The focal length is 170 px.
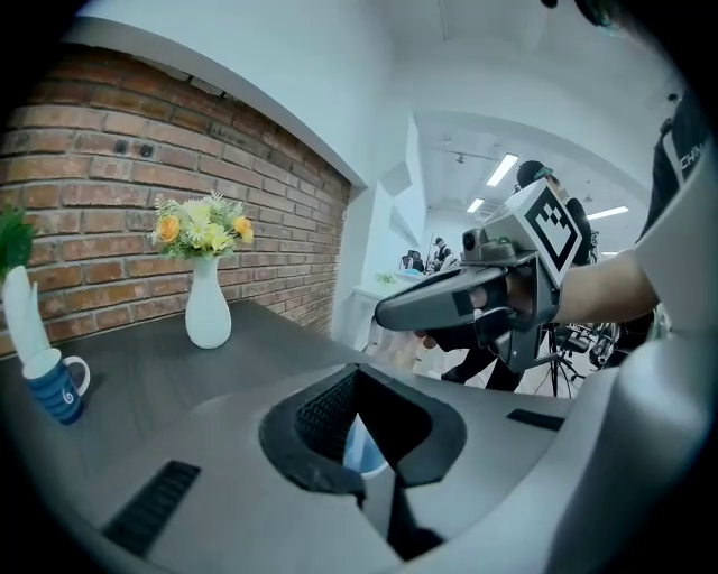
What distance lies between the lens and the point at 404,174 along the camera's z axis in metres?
1.072

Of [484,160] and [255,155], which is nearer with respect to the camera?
[255,155]

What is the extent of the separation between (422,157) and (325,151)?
3.075 m

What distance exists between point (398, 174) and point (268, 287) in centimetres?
109.5

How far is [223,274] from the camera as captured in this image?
0.492 meters

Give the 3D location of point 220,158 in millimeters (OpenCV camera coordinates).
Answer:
(-421, -386, 362)

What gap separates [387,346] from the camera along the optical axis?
185.0 centimetres

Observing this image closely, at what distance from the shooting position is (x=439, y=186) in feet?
11.927

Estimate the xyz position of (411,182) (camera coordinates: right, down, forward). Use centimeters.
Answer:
(43.1, -82.5, 121.8)

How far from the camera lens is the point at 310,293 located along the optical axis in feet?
3.209

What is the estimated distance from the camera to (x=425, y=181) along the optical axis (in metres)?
3.594

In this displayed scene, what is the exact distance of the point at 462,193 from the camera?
11.725ft

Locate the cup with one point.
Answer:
[365, 450]

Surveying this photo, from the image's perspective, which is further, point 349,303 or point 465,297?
point 349,303

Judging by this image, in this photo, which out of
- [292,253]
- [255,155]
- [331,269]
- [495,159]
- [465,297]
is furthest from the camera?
[495,159]

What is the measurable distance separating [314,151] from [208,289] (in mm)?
791

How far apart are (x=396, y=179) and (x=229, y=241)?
119.5 centimetres

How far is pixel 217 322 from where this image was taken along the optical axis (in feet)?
0.989
